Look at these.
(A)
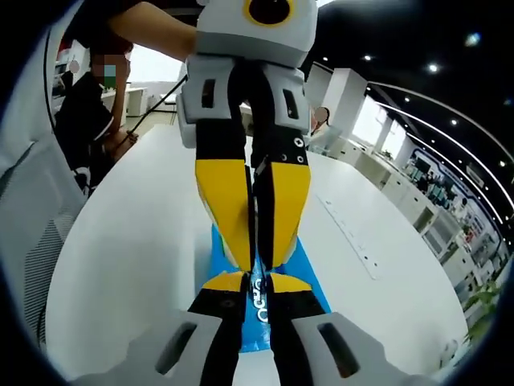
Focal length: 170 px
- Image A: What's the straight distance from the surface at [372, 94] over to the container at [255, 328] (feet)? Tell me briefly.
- Close to 20.3 ft.
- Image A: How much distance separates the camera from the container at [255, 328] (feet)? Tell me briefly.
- Approximately 0.5 ft.
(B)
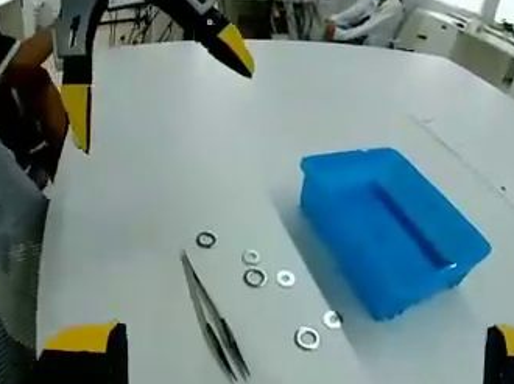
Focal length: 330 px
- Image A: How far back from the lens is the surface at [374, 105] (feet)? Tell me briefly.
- Close to 13.0 ft.
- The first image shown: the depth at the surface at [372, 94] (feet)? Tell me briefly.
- The camera is 12.5 ft from the surface at [372, 94].
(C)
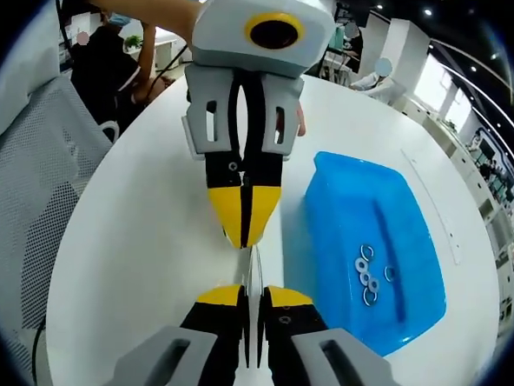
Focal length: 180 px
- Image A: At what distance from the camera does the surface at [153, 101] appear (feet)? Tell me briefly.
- The surface at [153, 101] sits about 10.8 ft away.
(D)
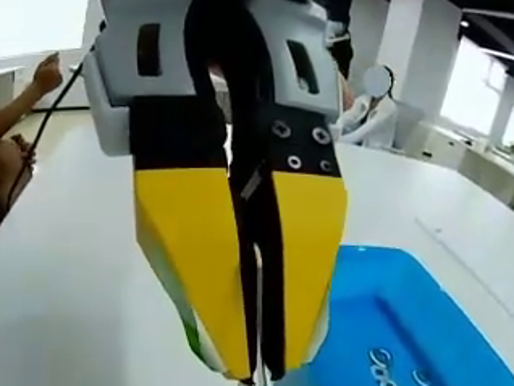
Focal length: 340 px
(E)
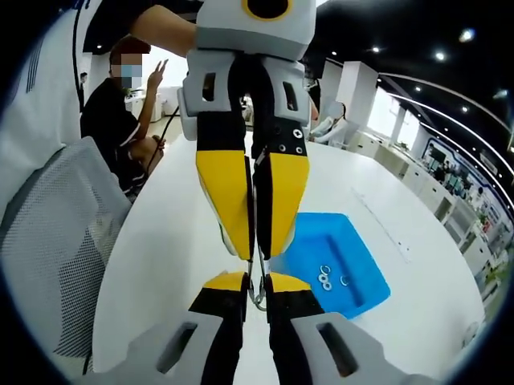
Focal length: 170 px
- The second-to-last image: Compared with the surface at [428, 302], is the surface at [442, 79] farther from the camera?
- yes
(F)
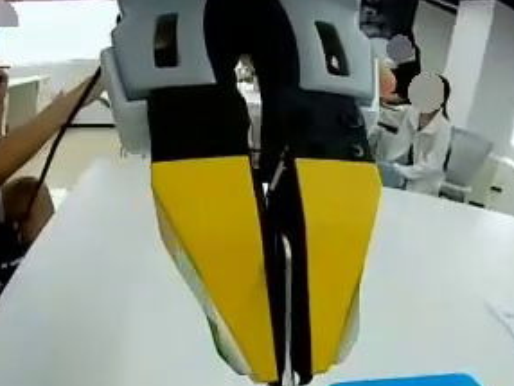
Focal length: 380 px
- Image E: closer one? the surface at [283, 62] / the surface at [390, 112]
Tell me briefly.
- Should be the surface at [283, 62].
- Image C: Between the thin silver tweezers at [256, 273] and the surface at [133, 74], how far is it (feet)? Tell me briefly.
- It comes to 2.6 ft.
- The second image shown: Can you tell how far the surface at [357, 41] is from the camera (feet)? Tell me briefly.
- Depth: 6.5 ft.
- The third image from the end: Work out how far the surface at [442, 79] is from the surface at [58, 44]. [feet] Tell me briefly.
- Straight line: 16.4 ft.
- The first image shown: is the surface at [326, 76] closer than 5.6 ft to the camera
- no
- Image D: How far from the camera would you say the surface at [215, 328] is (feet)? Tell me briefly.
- I'd say 0.2 ft.
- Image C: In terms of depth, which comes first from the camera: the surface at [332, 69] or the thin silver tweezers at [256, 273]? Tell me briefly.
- The thin silver tweezers at [256, 273], by the look of it.
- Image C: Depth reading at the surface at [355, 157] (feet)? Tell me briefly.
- I'd estimate 0.9 ft.
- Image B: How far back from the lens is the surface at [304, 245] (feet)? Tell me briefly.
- Estimated at 1.0 ft.
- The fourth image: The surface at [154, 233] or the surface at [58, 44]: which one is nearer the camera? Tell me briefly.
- That would be the surface at [154, 233].
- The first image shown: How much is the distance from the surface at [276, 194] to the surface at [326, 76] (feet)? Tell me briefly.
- The distance is about 17.6 ft.
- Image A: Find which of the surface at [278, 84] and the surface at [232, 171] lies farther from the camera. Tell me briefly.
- I think the surface at [278, 84].
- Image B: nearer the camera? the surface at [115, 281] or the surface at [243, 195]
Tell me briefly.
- It looks like the surface at [115, 281] is nearer.
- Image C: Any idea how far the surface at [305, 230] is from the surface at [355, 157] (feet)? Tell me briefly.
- Around 0.6 ft, point to point.
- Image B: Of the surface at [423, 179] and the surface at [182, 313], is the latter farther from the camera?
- no
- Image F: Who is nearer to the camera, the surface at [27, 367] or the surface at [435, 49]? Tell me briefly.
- The surface at [27, 367] is closer to the camera.
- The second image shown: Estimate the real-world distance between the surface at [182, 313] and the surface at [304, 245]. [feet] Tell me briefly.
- 0.4 ft or so.
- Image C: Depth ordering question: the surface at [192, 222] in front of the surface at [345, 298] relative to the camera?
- no
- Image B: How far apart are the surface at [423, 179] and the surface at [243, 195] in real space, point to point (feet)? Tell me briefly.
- Around 0.6 ft, point to point.
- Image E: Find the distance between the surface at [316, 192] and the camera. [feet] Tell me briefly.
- Around 1.4 ft.
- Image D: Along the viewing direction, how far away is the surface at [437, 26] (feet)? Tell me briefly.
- About 12.2 ft from the camera.
